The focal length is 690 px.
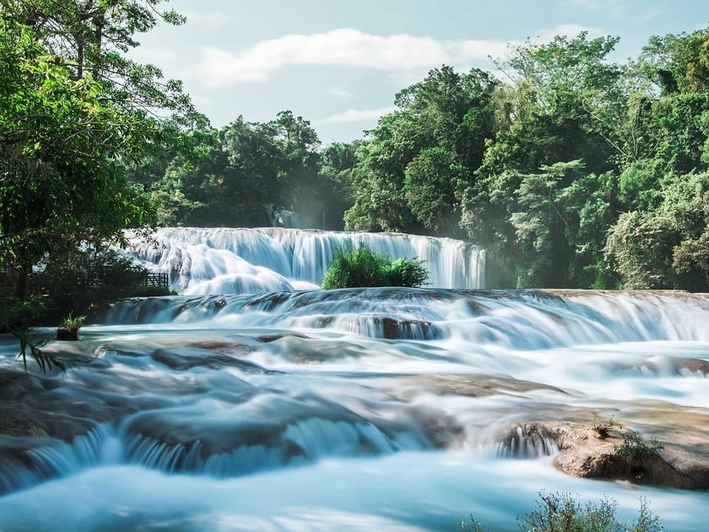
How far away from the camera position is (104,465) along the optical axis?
5873mm

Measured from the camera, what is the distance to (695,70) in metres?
32.3

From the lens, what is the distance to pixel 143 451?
237 inches

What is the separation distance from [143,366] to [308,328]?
5.38 metres

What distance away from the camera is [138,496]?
17.4ft

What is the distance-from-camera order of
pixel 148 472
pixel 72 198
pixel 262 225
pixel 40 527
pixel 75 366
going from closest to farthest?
pixel 40 527
pixel 148 472
pixel 72 198
pixel 75 366
pixel 262 225

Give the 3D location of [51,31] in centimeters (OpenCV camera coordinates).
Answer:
(-504, -392, 1198)

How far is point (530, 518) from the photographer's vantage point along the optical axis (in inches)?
161

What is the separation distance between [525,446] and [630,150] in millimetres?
31877

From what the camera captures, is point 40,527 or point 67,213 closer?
point 40,527

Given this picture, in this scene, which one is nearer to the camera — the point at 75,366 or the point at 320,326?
the point at 75,366

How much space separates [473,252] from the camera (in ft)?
111

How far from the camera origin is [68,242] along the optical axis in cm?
1401

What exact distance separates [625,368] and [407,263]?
12.4 m

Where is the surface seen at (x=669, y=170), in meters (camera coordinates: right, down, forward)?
(14.29, -4.35, 30.11)

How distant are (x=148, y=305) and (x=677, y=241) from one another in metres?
20.8

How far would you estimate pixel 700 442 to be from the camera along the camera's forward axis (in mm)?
5354

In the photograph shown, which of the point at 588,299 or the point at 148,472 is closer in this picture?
the point at 148,472

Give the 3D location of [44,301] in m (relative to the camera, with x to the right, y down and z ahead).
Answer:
(-7.07, 0.80, 16.40)

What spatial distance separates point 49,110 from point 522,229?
2662 centimetres

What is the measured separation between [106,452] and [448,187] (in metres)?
33.4

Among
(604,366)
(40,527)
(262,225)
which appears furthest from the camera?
(262,225)

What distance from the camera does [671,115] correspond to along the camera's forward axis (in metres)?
31.4
